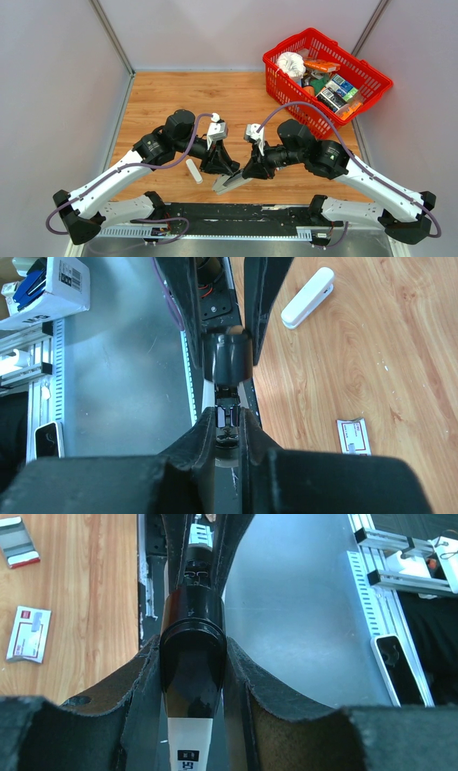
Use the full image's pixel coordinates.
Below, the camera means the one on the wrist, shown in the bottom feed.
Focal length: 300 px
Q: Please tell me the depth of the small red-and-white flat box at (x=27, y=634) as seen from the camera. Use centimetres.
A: 36 centimetres
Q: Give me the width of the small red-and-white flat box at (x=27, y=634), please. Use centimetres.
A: 4 centimetres
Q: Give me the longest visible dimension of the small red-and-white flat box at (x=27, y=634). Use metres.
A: 0.06 metres
